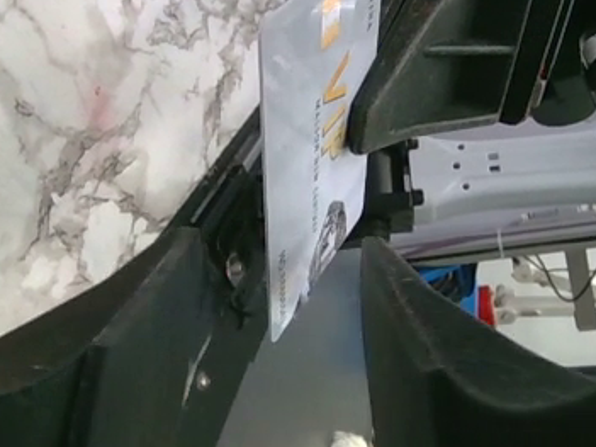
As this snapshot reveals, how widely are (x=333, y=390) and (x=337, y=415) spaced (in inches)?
1.05

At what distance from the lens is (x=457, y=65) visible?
197 millimetres

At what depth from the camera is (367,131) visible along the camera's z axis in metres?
0.15

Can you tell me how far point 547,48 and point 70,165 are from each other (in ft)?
0.90

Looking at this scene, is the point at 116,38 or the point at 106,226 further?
the point at 116,38

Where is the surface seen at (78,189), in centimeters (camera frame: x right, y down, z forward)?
(-12.7, -2.0, 38.7)

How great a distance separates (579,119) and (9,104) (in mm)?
291

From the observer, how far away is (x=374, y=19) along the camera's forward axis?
0.15 m

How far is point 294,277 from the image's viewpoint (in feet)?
0.50

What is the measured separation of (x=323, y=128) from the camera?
0.468 ft

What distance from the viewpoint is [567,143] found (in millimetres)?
525

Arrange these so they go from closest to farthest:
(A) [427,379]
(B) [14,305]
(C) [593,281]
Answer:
(A) [427,379] → (B) [14,305] → (C) [593,281]

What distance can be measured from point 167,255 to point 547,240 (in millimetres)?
825

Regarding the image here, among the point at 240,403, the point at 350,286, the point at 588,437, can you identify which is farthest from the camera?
the point at 350,286

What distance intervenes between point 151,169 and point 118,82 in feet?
0.21

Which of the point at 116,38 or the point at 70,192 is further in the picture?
the point at 116,38

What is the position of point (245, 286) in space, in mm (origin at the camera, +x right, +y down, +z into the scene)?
(-43, 51, 555)

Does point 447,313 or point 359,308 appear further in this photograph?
point 359,308

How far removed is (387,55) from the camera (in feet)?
0.52

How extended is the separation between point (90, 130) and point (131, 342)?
339 millimetres

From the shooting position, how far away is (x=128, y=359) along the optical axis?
87 mm

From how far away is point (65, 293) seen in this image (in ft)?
1.21

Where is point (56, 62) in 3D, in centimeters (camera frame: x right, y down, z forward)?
(-14.0, -9.3, 37.9)
